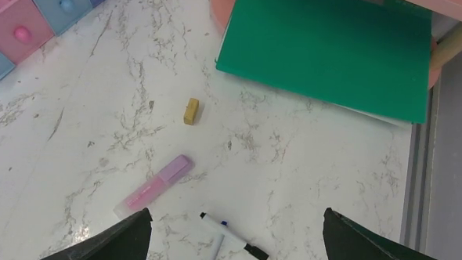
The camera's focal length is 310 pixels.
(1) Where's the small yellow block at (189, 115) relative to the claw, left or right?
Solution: Left
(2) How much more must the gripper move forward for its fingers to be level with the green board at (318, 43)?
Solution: 37.5 centimetres
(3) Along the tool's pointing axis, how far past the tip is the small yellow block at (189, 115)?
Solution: 26.2 centimetres
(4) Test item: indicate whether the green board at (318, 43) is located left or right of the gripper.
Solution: Right
